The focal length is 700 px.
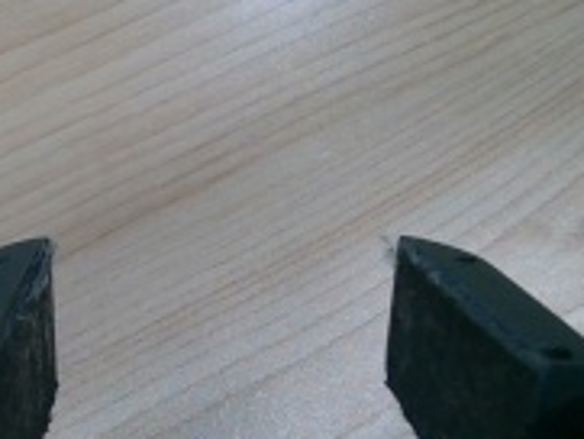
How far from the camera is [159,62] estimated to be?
19.4cm

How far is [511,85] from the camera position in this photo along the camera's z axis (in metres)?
0.194

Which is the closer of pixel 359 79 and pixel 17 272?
pixel 17 272

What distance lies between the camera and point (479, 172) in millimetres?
177

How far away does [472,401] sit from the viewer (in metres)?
0.084

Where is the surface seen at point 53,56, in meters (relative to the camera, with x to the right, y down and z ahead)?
(-0.069, -0.047, 0.195)

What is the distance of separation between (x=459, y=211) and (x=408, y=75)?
4.4 centimetres

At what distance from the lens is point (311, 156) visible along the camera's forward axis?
0.177 m

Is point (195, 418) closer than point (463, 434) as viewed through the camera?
No

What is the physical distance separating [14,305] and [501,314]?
0.184 feet

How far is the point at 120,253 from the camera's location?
0.158m

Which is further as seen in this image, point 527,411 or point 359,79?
point 359,79

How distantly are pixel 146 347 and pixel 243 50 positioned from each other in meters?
0.093

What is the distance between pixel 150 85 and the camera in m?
0.189

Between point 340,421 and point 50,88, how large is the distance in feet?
0.386

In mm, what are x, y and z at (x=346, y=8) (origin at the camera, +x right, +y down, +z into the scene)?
(14, -60, 209)

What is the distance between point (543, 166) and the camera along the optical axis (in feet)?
0.587

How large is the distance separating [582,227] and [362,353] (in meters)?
0.058

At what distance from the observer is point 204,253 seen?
0.524 ft

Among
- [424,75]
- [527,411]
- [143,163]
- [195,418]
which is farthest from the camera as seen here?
[424,75]

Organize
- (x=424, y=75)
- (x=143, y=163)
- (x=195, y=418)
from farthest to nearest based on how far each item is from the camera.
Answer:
(x=424, y=75), (x=143, y=163), (x=195, y=418)

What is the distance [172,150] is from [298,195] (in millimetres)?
34

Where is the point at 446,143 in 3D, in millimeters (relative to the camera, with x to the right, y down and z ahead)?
(36, -18, 182)
